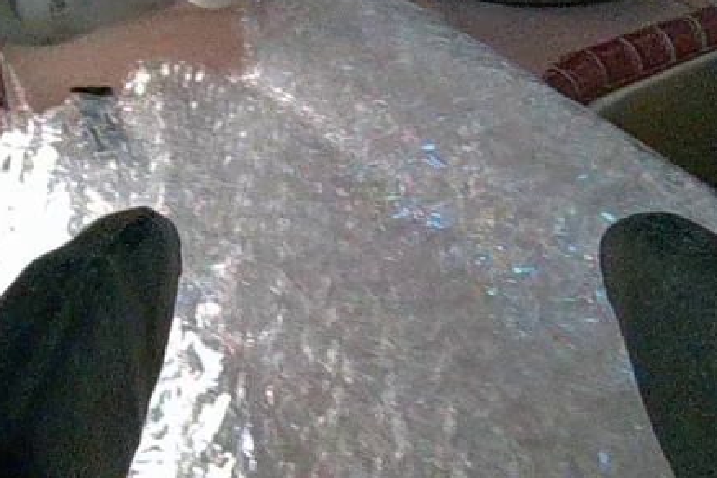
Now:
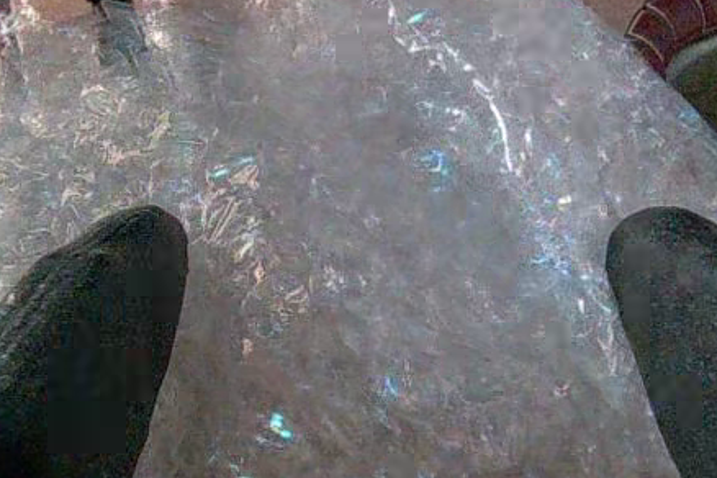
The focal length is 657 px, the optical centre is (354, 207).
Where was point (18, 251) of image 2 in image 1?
hidden
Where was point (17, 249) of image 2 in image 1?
hidden
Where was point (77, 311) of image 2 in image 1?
on the gripper
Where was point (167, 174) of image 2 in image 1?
hidden
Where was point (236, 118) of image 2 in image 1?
[199, 189]
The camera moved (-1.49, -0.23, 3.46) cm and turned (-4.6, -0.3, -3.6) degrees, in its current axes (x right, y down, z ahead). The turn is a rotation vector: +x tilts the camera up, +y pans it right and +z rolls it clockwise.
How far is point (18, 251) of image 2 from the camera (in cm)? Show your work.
Same point in image 1: hidden, so can't triangulate
Depth ~ 12.3 cm
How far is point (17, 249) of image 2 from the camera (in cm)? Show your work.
Same point in image 1: hidden, so can't triangulate
Depth ~ 12.3 cm
